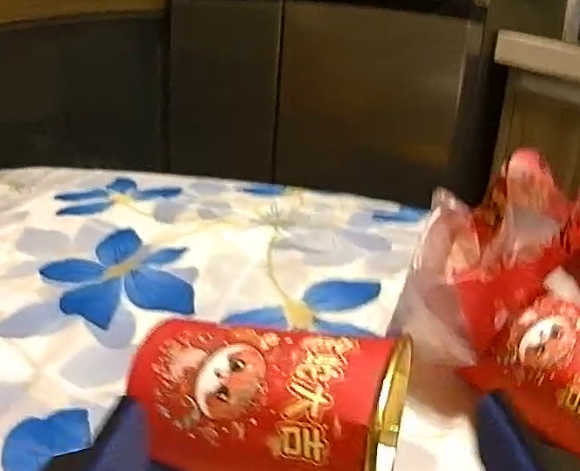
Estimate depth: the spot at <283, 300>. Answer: 29.1 cm
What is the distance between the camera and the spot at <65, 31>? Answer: 101.5 cm
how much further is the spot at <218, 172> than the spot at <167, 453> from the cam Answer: 100.5 cm
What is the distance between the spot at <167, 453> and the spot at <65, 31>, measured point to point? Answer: 109.2 cm
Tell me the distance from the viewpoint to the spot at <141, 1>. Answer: 111.0 cm
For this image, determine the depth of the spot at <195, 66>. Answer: 111.6 cm
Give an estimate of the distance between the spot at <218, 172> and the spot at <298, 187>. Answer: 22.5 cm
